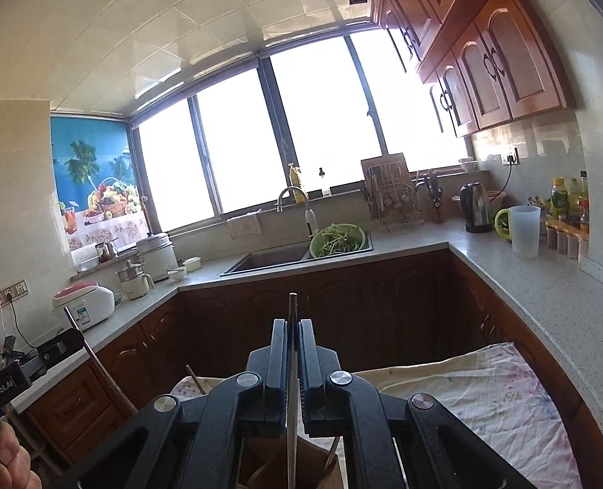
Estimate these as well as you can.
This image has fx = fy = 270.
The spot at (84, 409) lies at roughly 0.63 m from the camera.
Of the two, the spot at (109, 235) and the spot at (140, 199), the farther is the spot at (140, 199).
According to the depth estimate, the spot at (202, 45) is 1.36 m from the camera.
